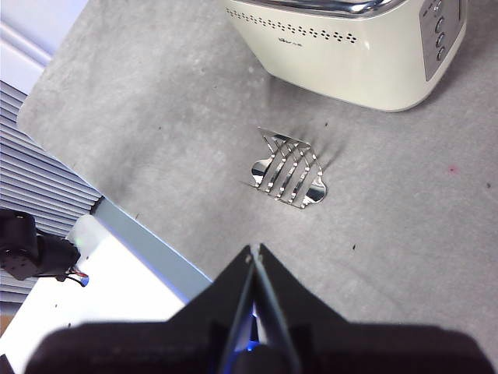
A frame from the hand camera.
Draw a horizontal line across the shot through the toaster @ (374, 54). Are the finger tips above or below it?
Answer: below
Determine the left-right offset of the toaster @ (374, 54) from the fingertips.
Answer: 108 mm to the right
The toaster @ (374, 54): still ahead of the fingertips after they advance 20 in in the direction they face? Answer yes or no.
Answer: no
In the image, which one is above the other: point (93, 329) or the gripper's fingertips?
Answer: the gripper's fingertips
